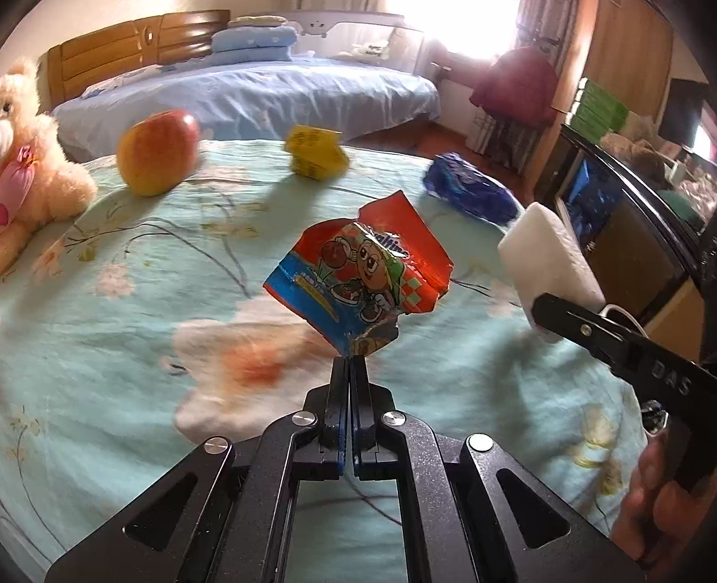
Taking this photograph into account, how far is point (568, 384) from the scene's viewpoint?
0.158 m

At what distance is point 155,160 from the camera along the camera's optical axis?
0.596 ft

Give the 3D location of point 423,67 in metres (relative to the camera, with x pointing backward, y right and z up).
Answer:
(-1.414, 0.462, 1.500)

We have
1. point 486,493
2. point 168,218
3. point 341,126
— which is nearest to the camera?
point 486,493

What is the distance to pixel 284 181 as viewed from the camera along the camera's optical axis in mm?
248

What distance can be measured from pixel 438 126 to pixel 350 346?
9.263 feet

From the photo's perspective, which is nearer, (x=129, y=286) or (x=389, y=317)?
(x=389, y=317)

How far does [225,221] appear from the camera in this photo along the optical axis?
0.656 ft

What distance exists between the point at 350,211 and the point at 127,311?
189 millimetres

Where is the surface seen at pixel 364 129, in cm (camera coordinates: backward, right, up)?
(-88.5, 2.8, 57.2)

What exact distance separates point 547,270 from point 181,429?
21.0 centimetres

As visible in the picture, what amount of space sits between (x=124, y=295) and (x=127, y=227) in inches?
3.23

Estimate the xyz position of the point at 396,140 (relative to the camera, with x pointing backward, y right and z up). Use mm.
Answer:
(-1256, 194, 748)

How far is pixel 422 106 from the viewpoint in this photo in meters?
1.300

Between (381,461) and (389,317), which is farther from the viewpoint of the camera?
(389,317)

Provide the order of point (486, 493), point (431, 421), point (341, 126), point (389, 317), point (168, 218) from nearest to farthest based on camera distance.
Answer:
point (486, 493)
point (389, 317)
point (431, 421)
point (168, 218)
point (341, 126)

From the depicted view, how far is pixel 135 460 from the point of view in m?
0.083

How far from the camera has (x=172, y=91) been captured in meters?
0.342

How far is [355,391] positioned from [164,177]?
0.817 feet

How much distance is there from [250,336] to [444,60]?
283.1cm

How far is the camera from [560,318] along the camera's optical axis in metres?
0.121

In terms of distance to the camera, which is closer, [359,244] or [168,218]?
[359,244]

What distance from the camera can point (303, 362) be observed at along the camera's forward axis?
141 mm
